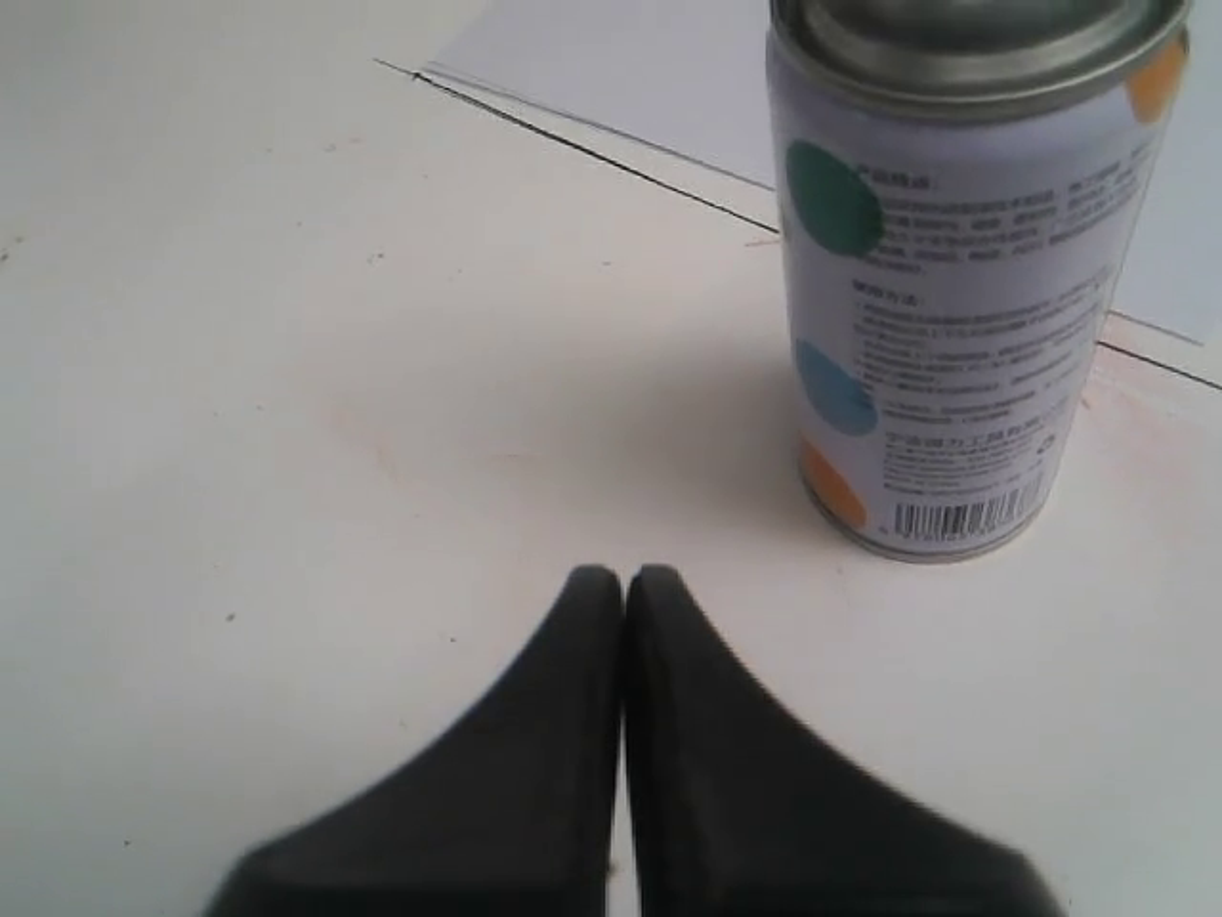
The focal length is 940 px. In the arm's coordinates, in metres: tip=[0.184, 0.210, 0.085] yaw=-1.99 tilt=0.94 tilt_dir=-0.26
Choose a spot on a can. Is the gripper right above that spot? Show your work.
Can: at (969, 142)
Going straight down, the gripper lands at: (704, 821)
Gap right in the picture: about 0.052 m
Gap up in the picture: about 0.064 m
Picture right, in the arm's axes = (cos(yaw), sin(yaw)) = (cos(-1.99), sin(-1.99)) = (-0.407, -0.913)
Picture up, in the arm's axes = (-sin(yaw), cos(yaw)) = (0.913, -0.407)
Move = gap right * picture right + gap up * picture up = 0.052 * (-0.407, -0.913) + 0.064 * (0.913, -0.407) = (0.037, -0.074) m
Target = tip + move = (0.184, 0.210) + (0.037, -0.074) = (0.221, 0.136) m
Distance to move = sqrt(0.037^2 + (-0.074)^2) = 0.083 m
Lined up (within 0.02 m)? 0.083 >= 0.02, so no
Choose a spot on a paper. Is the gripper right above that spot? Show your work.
Paper: at (669, 75)
Going straight down, the gripper lands at: (704, 821)
Gap right in the picture: about -0.001 m
Gap up in the picture: about 0.260 m
Picture right, in the arm's axes = (cos(yaw), sin(yaw)) = (cos(-1.99), sin(-1.99)) = (-0.407, -0.913)
Picture up, in the arm's axes = (-sin(yaw), cos(yaw)) = (0.913, -0.407)
Move = gap right * picture right + gap up * picture up = -0.001 * (-0.407, -0.913) + 0.260 * (0.913, -0.407) = (0.238, -0.105) m
Target = tip + move = (0.184, 0.210) + (0.238, -0.105) = (0.422, 0.105) m
Distance to move = sqrt(0.238^2 + (-0.105)^2) = 0.260 m
Lined up (within 0.02 m)? 0.260 >= 0.02, so no
